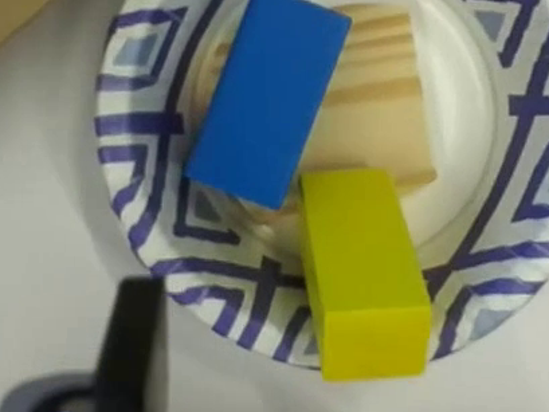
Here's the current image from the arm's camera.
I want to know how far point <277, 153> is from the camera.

11.1 in

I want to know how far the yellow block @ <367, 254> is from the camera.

10.9 in

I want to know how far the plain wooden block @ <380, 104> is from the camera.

12.2 in

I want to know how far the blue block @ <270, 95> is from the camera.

11.0 in

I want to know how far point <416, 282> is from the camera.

10.6 in

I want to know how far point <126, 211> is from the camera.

11.1 in

